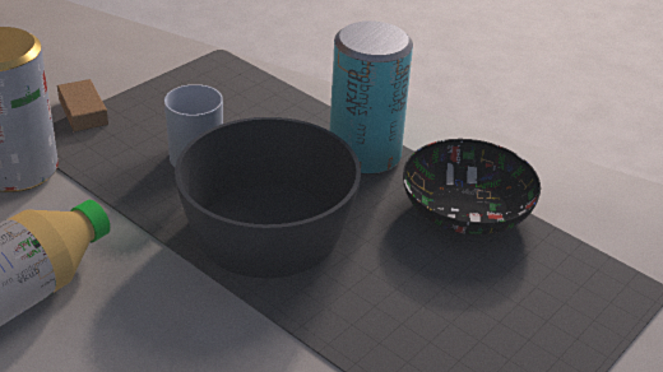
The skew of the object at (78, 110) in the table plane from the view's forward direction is 28 degrees.
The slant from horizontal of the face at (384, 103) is 90 degrees.
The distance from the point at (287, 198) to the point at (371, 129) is 4 inches.
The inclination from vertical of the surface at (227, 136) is 8 degrees.
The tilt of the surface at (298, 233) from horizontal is 82 degrees.
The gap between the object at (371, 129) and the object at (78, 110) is 8 inches.
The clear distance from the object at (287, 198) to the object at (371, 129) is 1 inch.
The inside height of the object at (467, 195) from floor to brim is 1 inch.
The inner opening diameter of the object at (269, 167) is 5 inches.
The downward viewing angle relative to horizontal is 38 degrees.
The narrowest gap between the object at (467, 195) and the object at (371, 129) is 1 inch.
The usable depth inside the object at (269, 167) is 2 inches.
